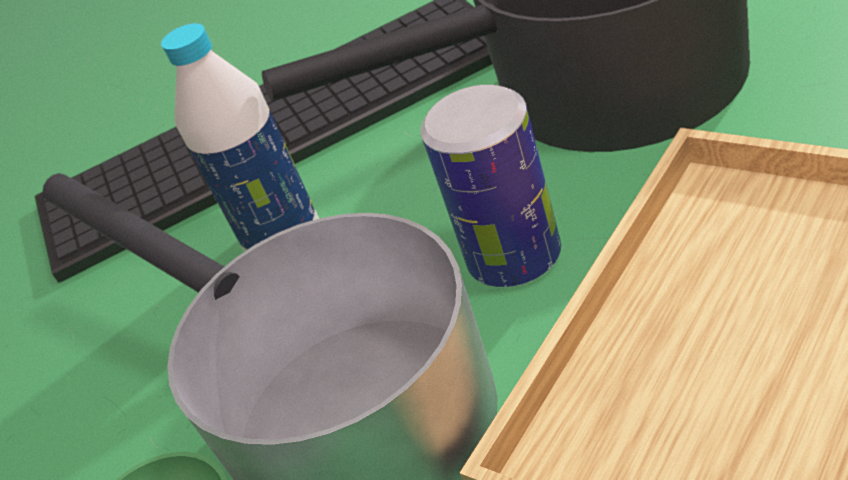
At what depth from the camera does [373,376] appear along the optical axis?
0.631 metres

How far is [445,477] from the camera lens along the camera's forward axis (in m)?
0.542

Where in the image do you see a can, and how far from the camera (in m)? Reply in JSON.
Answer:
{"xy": [493, 184], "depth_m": 0.599}

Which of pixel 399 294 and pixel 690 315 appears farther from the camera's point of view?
pixel 399 294

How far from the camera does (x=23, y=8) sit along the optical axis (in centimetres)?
128.3

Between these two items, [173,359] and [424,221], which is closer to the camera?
[173,359]

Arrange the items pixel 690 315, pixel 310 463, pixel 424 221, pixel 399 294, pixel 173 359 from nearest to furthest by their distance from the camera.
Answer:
pixel 310 463 < pixel 173 359 < pixel 690 315 < pixel 399 294 < pixel 424 221

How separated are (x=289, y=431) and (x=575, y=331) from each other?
0.608ft

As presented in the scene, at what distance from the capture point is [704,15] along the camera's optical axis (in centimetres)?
67.7

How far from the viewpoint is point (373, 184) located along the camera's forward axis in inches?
31.07

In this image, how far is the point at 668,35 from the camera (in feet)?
2.205

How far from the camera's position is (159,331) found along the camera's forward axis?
2.391 feet

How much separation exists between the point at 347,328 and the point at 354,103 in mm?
255

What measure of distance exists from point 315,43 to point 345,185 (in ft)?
0.816

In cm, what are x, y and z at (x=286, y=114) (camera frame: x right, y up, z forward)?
(-12.0, 10.9, 87.2)

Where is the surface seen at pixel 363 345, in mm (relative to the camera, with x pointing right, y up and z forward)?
(-40, -69, 654)

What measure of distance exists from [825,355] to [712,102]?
239mm

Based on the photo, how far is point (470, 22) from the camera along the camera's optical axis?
70.5 cm
